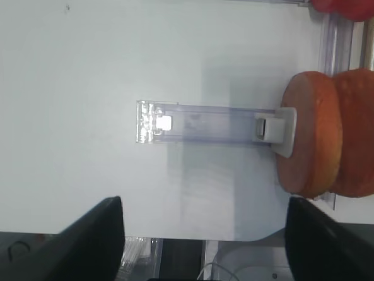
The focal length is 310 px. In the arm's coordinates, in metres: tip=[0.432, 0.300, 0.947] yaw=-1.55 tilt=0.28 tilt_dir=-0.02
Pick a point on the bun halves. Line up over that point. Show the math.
Bun halves: at (340, 142)
Going straight down, the gripper lands at: (199, 150)
Error right in the picture ≈ 0.086 m
Error up in the picture ≈ 0.017 m
Picture right, in the arm's axes = (cos(yaw), sin(yaw)) = (cos(-1.55), sin(-1.55)) = (0.021, -1.000)
Picture up, in the arm's axes = (-sin(yaw), cos(yaw)) = (1.000, 0.021)
Move = error right × picture right + error up × picture up = 0.086 × (0.021, -1.000) + 0.017 × (1.000, 0.021) = (0.019, -0.086) m
Target = tip + move = (0.432, 0.300) + (0.019, -0.086) = (0.451, 0.214) m
Length of the move = √(0.019² + (-0.086)²) = 0.088 m
Lined up before moving (within 0.02 m)? 0.088 ≥ 0.02, so no
